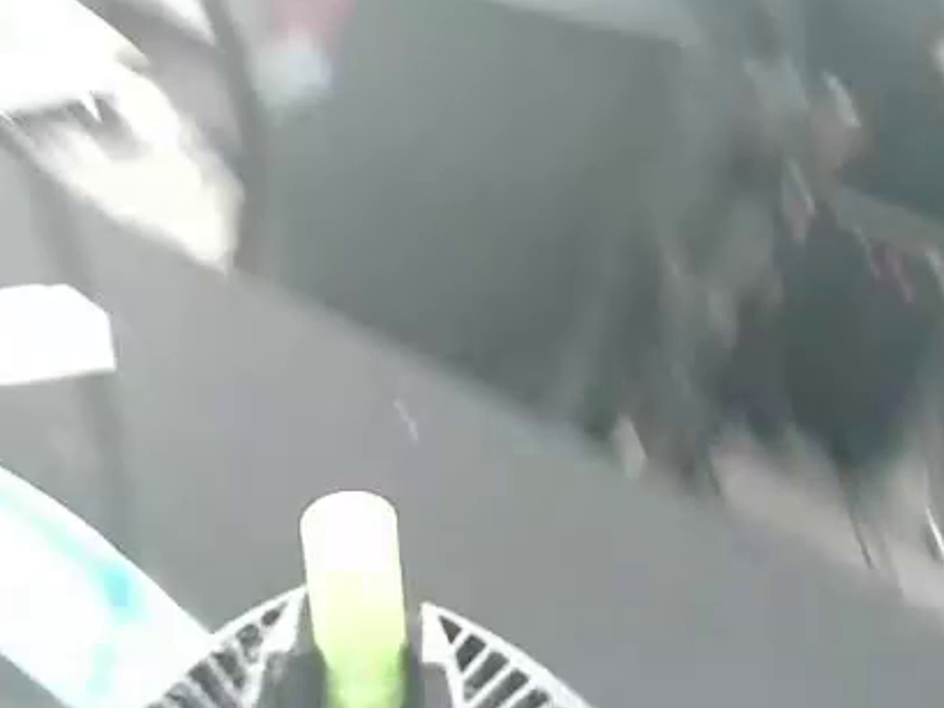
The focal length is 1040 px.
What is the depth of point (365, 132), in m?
0.86
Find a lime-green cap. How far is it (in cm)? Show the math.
Pixel: (351, 538)
Edge pixels: (311, 611), (403, 602)
Span in the image = √((403 - 311)² + (611 - 602)²) = 92 px
True span ≈ 1.1 cm
Depth = focal length · true span / span in the image = 1040 · 1.1 / 92 = 12.4 cm
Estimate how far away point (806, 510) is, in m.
1.55
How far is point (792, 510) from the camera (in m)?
1.55
